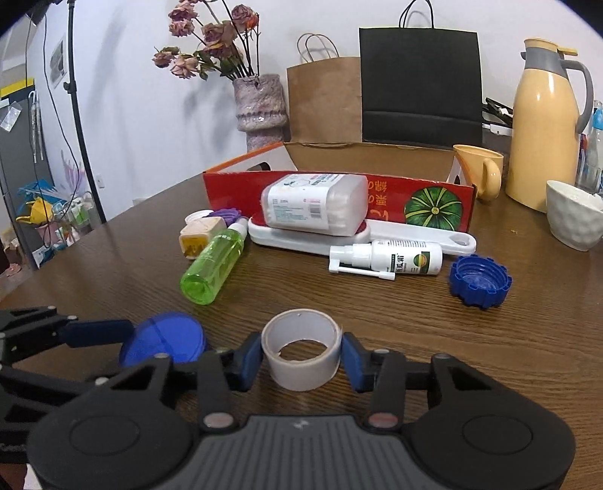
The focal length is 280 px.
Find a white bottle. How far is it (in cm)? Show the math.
Position in the image: (388, 257)
Edge pixels: (385, 240), (385, 278)
Size in pixels = 278 - 240 = 38 px
True size ~ 3.2 cm
Depth = focal length * true size / size in pixels = 280 * 3.2 / 38 = 23.6 cm
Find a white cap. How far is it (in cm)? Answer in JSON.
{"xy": [239, 227], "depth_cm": 28.8}
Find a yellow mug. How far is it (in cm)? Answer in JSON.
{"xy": [482, 166], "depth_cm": 35.1}
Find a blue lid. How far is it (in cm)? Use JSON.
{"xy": [480, 281], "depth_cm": 19.0}
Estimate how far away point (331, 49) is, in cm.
53.2
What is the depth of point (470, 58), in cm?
34.1
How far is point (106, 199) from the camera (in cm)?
135.3
